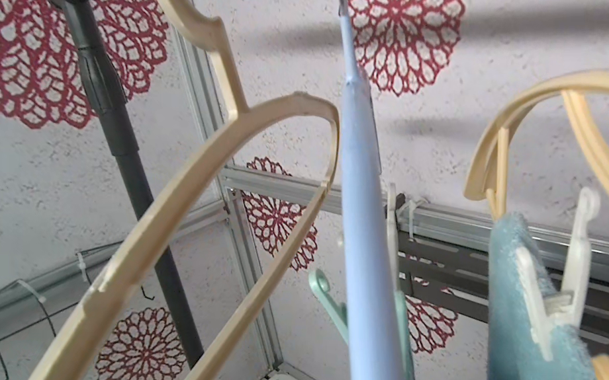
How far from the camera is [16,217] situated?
70.2 cm

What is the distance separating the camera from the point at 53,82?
28.40 inches

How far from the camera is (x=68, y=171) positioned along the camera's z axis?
74.2cm

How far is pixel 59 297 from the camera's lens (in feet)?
2.380

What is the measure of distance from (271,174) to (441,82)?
0.372 meters

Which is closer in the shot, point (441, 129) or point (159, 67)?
point (441, 129)

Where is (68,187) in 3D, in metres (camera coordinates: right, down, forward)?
(-0.354, 0.004, 0.743)

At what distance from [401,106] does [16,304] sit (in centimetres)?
60.1

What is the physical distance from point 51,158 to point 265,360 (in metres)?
0.565

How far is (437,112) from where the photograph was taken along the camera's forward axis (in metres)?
0.510

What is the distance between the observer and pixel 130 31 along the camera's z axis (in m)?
0.785

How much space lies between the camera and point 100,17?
75.7cm

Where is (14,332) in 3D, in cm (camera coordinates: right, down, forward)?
(-40.9, 19.6, 67.3)

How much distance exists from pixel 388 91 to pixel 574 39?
0.717 ft

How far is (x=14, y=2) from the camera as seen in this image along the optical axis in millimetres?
684

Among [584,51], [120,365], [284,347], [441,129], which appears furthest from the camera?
[284,347]

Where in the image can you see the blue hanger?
(380,355)

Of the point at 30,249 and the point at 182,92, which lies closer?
the point at 30,249
